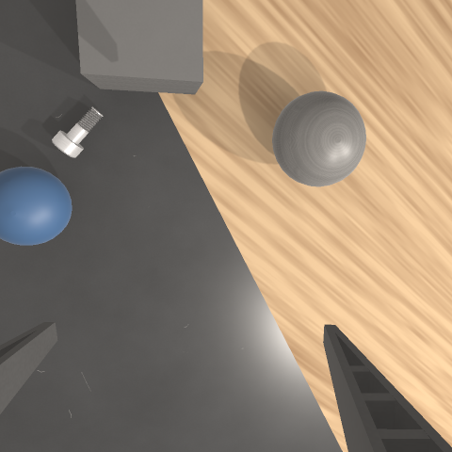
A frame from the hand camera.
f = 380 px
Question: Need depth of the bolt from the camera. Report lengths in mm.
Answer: 217mm

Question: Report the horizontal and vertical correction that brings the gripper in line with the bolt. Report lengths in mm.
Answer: Left 84mm; up 51mm

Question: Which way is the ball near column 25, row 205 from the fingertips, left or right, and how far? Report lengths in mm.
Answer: Left 97mm

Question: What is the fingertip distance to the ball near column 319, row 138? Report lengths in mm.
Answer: 135mm

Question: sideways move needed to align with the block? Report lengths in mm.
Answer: Left 35mm

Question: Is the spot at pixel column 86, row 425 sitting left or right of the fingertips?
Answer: Left

